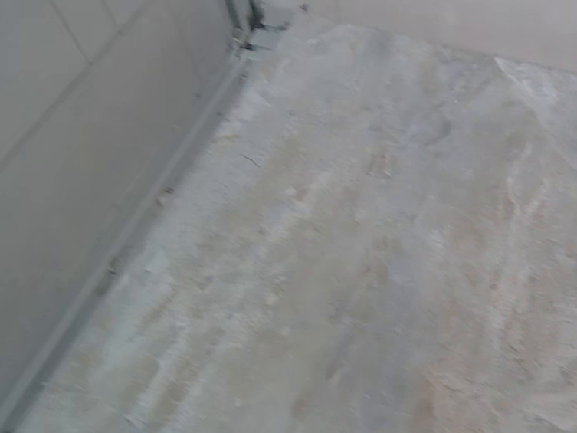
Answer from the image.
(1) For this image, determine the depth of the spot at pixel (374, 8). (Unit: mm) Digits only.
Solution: 502
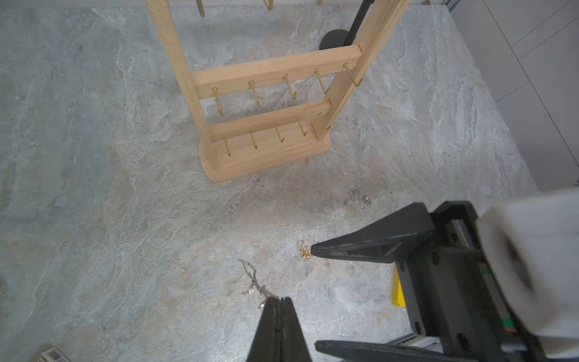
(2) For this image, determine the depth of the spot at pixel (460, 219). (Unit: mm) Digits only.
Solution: 125
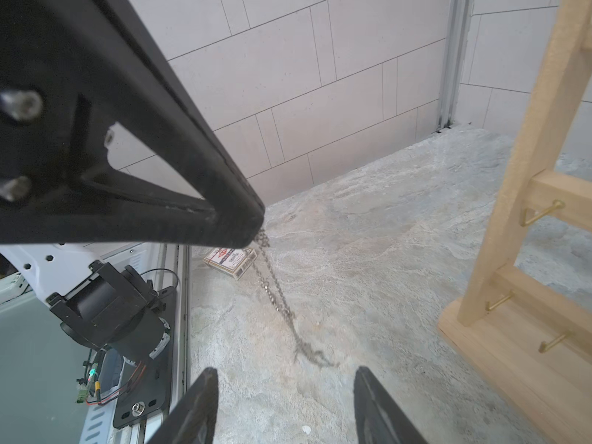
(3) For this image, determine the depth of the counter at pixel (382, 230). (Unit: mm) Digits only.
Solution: 442
